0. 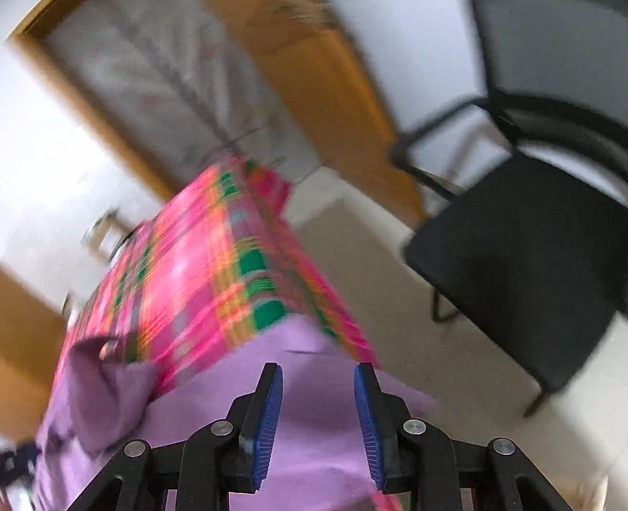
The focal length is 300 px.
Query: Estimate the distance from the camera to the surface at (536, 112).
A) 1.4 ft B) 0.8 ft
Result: A
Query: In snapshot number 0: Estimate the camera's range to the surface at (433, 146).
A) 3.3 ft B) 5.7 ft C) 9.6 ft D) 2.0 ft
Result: A
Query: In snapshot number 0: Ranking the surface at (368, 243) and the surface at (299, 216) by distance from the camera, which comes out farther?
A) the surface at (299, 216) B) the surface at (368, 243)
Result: A
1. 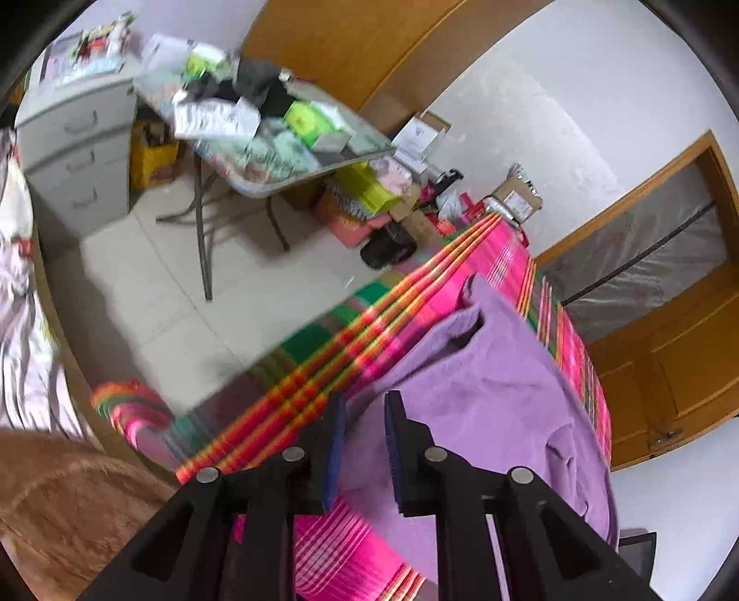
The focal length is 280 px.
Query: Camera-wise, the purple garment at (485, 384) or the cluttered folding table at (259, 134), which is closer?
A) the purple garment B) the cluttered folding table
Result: A
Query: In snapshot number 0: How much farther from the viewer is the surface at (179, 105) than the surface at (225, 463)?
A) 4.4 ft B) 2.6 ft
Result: A
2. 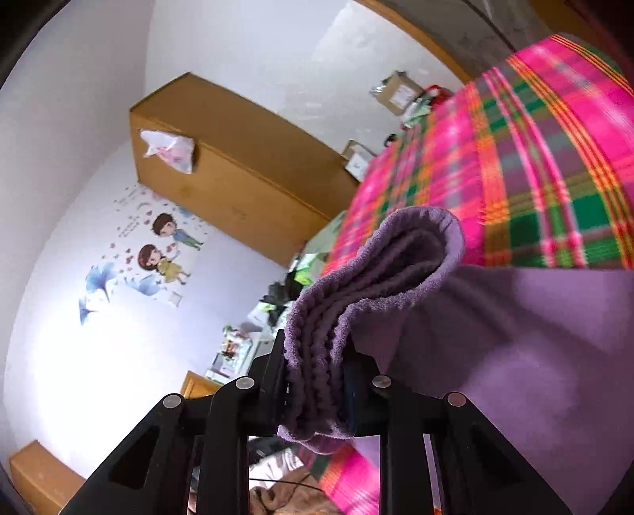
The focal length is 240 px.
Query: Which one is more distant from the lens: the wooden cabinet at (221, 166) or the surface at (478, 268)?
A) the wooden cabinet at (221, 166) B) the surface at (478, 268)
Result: A
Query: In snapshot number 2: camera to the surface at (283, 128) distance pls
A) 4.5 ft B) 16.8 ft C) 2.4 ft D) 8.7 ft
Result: A
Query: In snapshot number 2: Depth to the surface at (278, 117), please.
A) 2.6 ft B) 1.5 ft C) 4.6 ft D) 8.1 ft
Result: C
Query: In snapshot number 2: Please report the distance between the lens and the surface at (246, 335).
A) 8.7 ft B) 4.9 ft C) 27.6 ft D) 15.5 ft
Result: B
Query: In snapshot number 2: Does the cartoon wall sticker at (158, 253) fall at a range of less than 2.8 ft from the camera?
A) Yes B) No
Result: B
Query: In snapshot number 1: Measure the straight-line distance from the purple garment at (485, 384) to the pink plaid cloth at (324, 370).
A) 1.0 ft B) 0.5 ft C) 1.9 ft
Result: B
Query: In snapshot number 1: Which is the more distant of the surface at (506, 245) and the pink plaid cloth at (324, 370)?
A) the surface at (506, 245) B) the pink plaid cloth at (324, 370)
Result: A
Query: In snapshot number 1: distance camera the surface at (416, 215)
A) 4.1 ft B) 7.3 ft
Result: A
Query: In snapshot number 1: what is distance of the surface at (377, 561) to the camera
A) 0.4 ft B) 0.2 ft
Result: A
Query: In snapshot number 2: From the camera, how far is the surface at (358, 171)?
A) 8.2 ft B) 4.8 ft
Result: B
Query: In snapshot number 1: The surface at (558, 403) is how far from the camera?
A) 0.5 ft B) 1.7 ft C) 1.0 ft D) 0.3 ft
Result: C
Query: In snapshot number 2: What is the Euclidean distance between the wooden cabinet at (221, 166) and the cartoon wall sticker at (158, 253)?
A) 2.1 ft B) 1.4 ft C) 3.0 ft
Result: C
